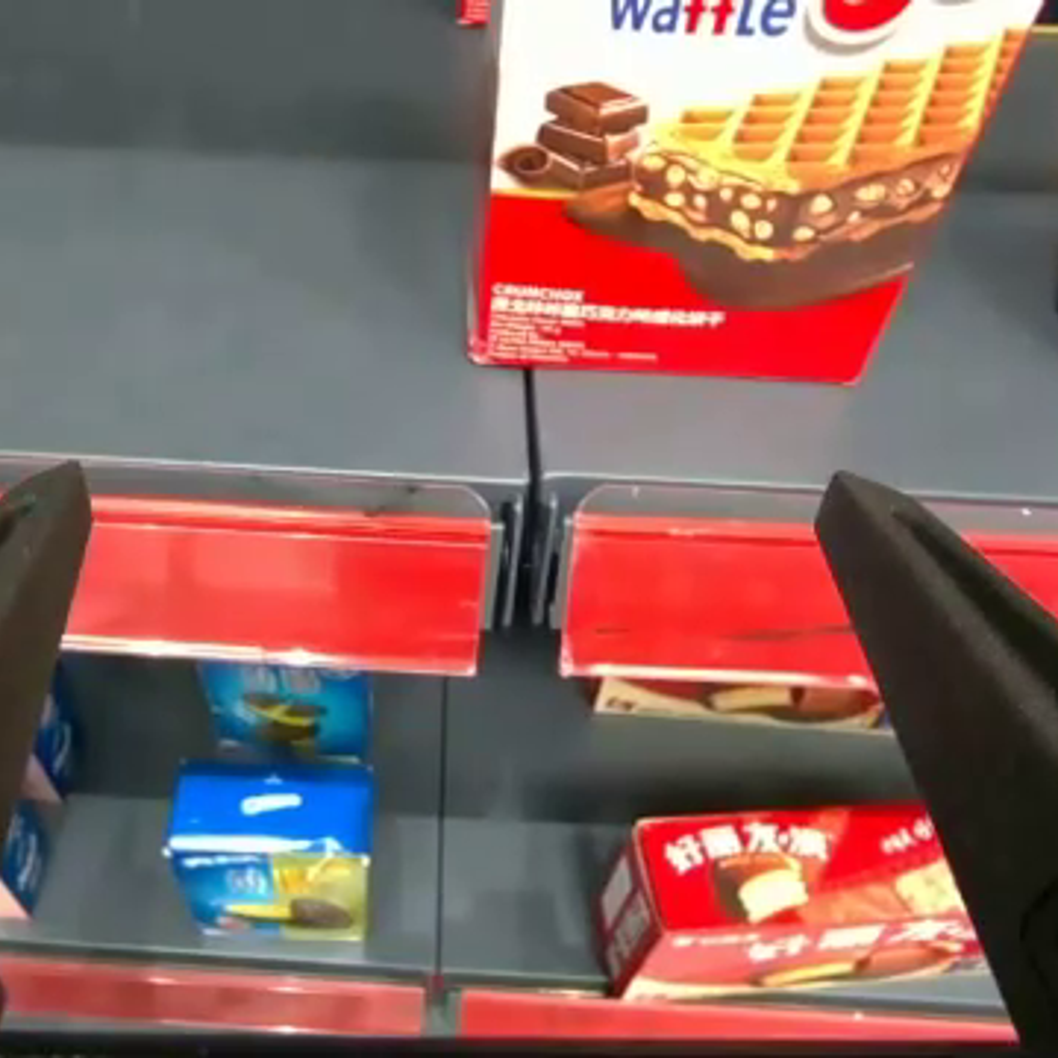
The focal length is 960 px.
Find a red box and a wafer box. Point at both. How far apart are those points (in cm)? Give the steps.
Red box: at (759, 897), depth ~ 45.5 cm
Wafer box: at (733, 133), depth ~ 19.4 cm
Gap across the image ~ 27.7 cm
Depth gap = 45.5 - 19.4 = 26.1 cm
Distance = sqrt(gap across the image**2 + depth gap**2) = sqrt(27.7**2 + 26.1**2) = 38.1 cm
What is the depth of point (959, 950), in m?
0.49
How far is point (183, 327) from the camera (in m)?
0.26
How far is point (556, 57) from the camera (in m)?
0.18
